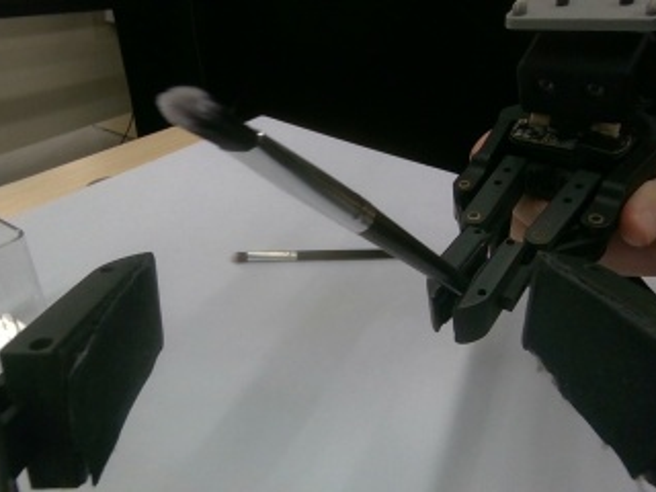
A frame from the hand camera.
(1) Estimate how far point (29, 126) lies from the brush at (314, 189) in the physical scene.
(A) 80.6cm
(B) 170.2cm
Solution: B
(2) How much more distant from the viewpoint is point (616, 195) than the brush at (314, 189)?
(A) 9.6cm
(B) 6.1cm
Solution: A
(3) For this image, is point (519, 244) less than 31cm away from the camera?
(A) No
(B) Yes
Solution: B
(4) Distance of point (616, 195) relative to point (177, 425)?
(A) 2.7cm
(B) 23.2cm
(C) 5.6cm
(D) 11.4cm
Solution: B
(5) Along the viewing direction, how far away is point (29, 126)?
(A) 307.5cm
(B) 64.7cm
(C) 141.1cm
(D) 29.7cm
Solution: C
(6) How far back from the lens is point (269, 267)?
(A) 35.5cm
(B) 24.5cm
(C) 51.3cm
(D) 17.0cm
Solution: A
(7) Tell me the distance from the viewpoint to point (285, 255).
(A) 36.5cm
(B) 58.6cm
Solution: A
